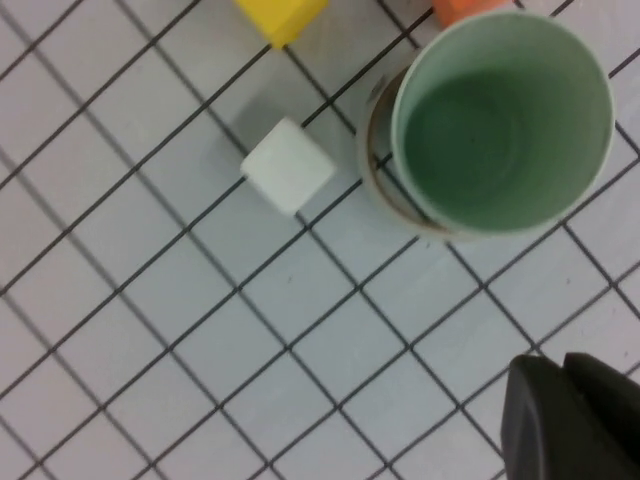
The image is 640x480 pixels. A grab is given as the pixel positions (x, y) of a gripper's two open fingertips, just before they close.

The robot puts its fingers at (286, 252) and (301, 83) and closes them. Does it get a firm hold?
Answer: Yes

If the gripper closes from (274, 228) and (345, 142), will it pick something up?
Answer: No

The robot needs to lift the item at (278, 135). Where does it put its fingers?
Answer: [[251, 129], [333, 211]]

